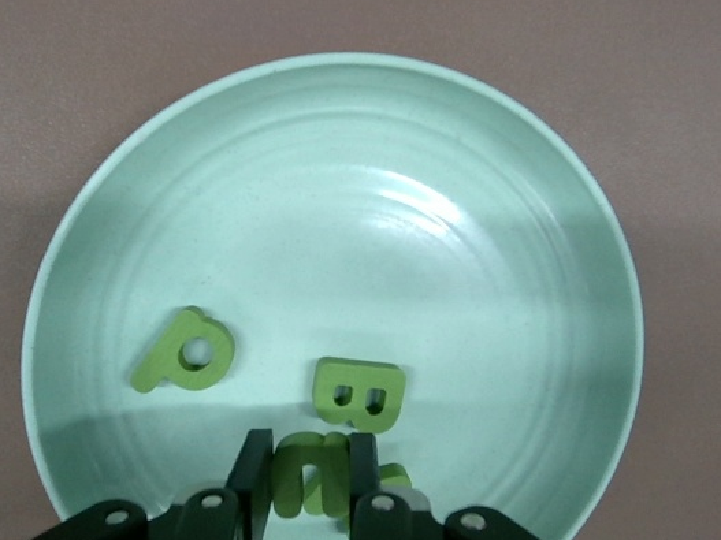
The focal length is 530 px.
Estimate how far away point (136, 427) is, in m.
0.177
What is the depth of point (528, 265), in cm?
18.8
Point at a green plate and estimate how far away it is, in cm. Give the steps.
Position in the image: (364, 207)
Endpoints: (39, 273), (641, 312)
Size in pixels = sqrt((641 - 39)^2 + (312 - 273)^2) = 603 px
Actual size ≈ 18.6 cm
Distance = focal length * actual size / size in pixels = 530 * 18.6 / 603 = 16.3 cm
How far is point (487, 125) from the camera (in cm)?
16.8
